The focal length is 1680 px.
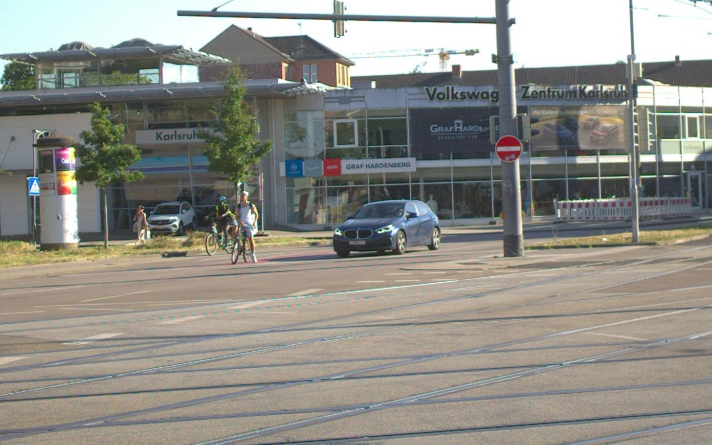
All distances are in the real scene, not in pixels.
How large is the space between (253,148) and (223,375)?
54.0 meters

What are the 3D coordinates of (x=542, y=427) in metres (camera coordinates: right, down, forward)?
(1.20, 1.31, 10.86)

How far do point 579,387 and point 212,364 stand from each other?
421cm

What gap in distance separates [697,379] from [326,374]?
317 centimetres

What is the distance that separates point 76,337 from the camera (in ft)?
64.1

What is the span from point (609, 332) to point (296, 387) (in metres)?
5.38

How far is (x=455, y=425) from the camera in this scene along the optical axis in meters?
11.1

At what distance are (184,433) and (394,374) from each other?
11.7ft

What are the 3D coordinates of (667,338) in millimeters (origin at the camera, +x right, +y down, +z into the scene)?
(3160, 1166, 17051)

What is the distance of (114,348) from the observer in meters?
18.3

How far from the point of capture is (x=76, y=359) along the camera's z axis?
1671 centimetres

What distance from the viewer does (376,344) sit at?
57.2ft

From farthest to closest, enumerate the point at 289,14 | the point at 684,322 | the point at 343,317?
1. the point at 289,14
2. the point at 343,317
3. the point at 684,322

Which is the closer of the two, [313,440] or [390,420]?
[313,440]

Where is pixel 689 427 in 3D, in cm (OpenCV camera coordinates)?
(212, 129, 1068)

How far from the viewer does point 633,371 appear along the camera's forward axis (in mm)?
14005

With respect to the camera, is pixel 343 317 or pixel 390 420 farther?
pixel 343 317

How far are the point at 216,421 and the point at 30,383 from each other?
3.60m

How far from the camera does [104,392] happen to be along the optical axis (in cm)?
1372

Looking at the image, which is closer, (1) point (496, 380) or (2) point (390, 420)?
(2) point (390, 420)

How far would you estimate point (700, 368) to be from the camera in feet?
46.0

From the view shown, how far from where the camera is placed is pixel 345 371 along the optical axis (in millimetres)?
14762

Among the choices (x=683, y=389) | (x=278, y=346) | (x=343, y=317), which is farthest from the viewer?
(x=343, y=317)
